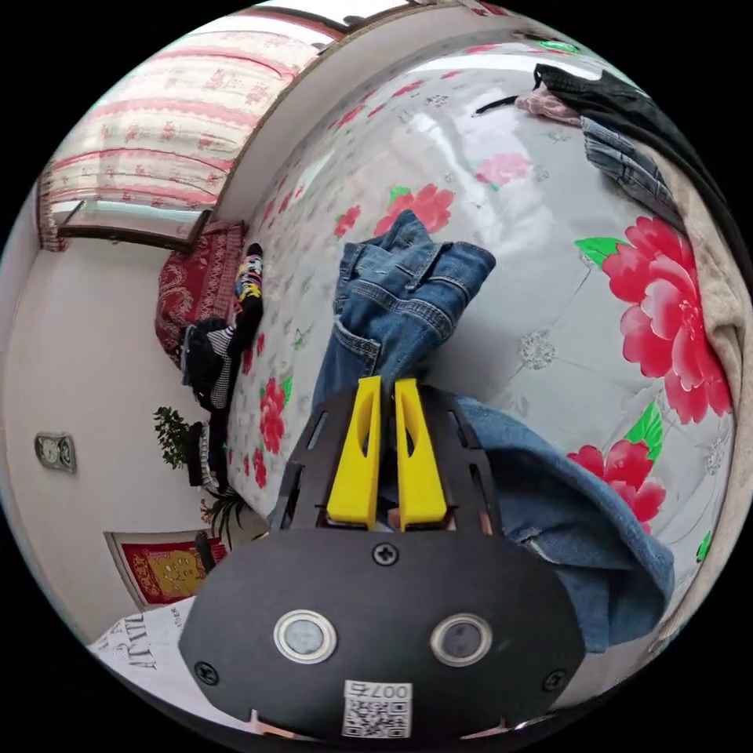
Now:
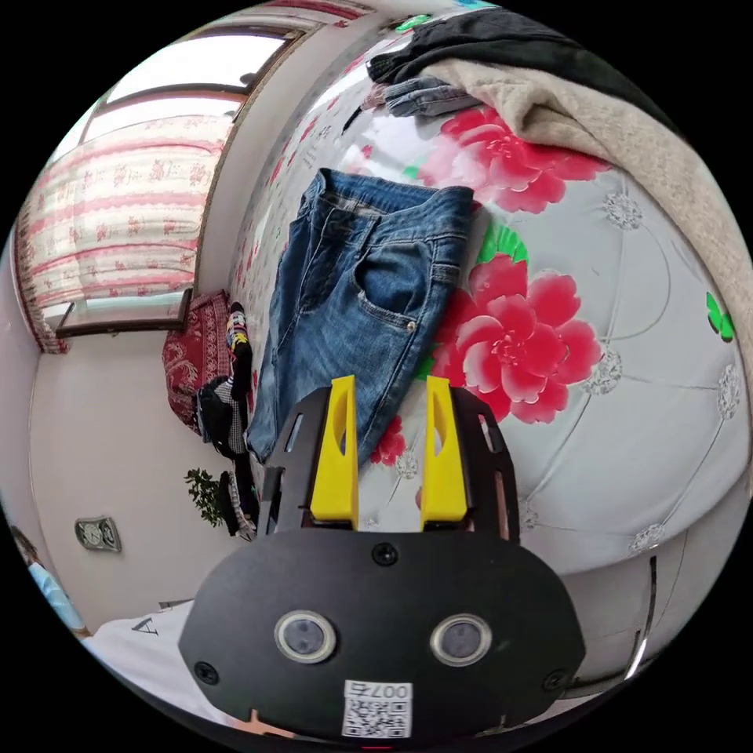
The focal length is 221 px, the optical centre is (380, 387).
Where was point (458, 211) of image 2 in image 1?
moved
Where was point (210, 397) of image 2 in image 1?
[202, 342]
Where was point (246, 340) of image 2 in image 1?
[259, 294]
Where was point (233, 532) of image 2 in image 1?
[194, 484]
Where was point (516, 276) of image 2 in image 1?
[637, 466]
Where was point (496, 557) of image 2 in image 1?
on the gripper
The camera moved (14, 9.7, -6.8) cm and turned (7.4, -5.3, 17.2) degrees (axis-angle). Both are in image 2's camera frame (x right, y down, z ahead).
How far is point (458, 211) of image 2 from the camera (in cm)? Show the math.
Same point in image 1: it moved, so can't triangulate
Depth ≈ 15.4 cm
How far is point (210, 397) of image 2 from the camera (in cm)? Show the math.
Same point in image 1: (202, 342)
Lens distortion: too large to triangulate
Depth ≈ 101.5 cm
